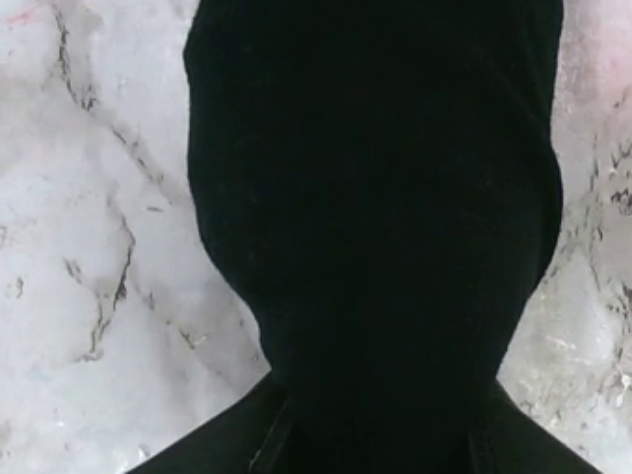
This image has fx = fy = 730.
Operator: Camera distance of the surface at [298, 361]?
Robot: 0.104 m
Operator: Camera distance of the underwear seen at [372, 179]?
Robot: 0.101 m
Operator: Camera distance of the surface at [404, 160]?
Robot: 0.101 m
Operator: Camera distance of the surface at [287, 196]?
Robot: 0.103 m
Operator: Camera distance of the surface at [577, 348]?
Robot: 0.151 m
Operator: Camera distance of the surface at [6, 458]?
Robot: 0.156 m
